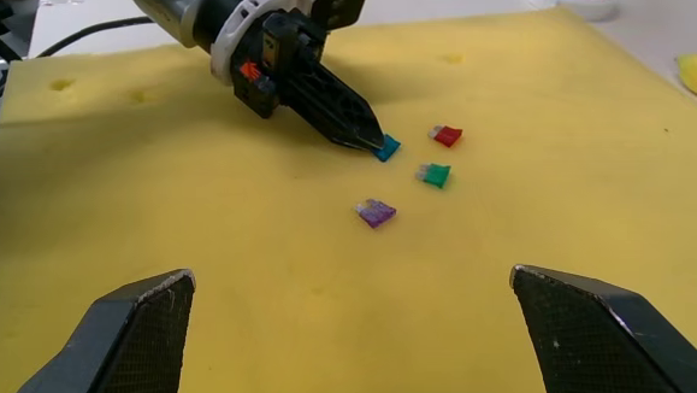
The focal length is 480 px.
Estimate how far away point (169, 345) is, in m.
0.088
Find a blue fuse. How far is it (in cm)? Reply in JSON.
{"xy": [390, 145], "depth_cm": 31.5}
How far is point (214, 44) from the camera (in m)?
0.302
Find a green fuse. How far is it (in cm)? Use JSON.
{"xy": [430, 172], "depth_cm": 29.7}
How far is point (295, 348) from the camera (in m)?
0.209
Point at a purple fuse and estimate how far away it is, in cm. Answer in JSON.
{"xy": [374, 211], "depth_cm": 27.1}
